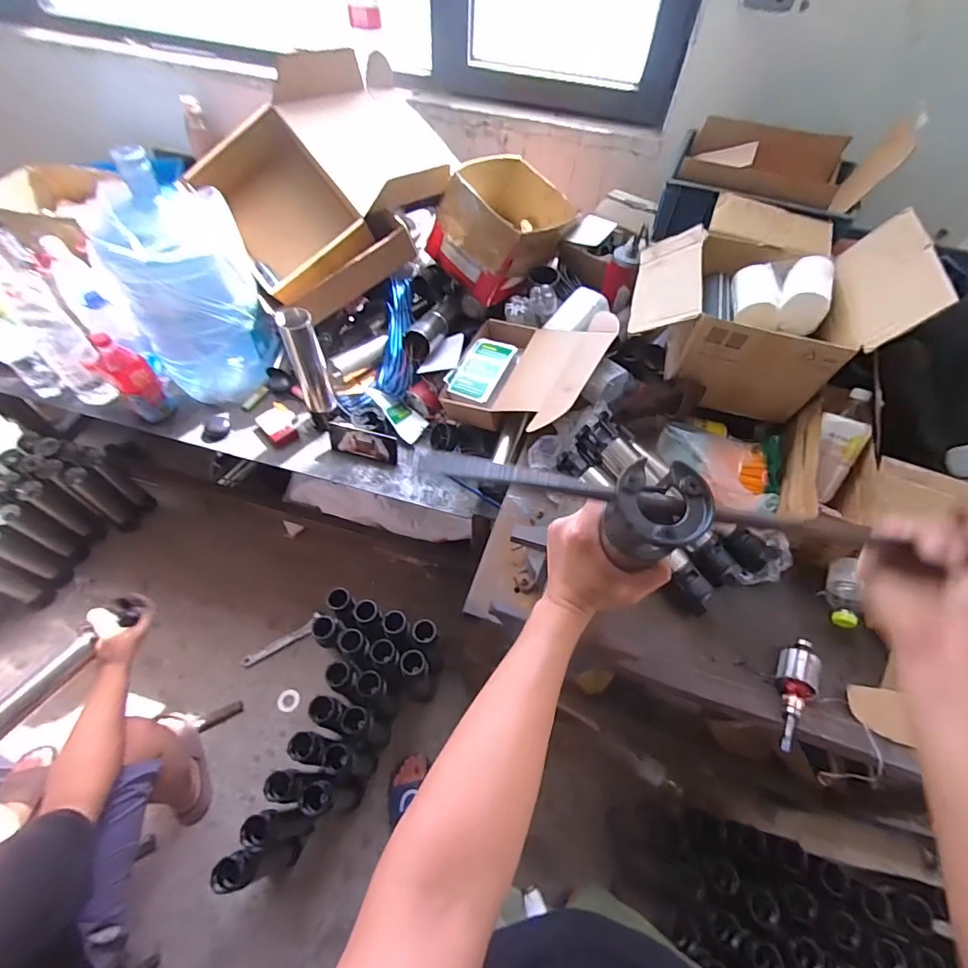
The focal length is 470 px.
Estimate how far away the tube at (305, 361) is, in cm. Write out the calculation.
Edges: (289, 307), (326, 414)
Real size ≈ 24.1 cm
Size in the image = √((326 - 289)² + (414 - 307)²) = 113 px
Distance = focal length · real size / size in the image = 470 · 24.1 / 113 = 100.2 cm
